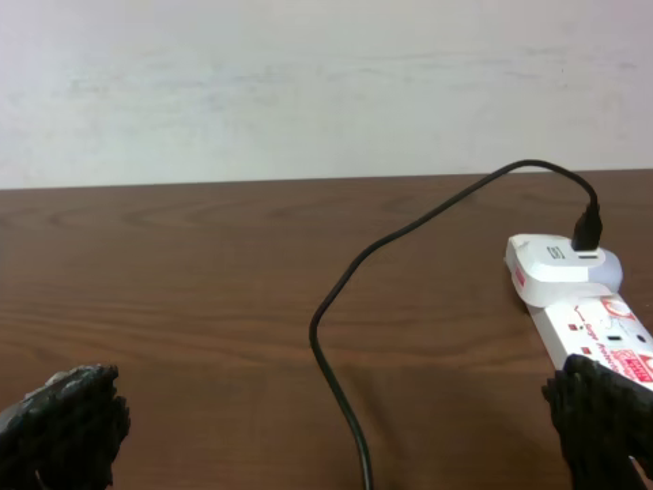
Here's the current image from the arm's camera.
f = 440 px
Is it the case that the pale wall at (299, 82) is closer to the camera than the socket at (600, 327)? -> Nope.
